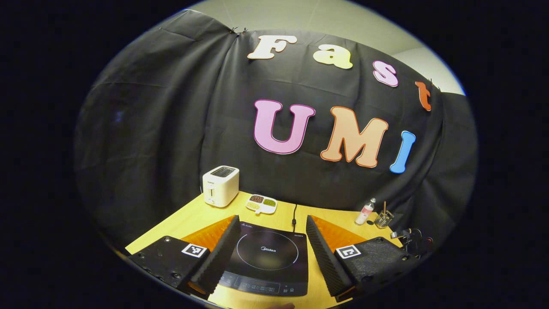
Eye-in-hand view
What's the depth of point 234,143 in this frame?
1) 0.43 m
2) 2.12 m
3) 0.74 m
4) 1.25 m
Answer: 3)
How far off is point 354,86 from the white toaster at 220,185?
1) 0.85 m
2) 1.84 m
Answer: 1)
camera-to-point 361,162 minus camera-to-white toaster at 220,185?
1) 0.14 m
2) 0.09 m
Answer: 2)
What's the camera depth reading for point 237,115?
1) 0.34 m
2) 0.70 m
Answer: 2)
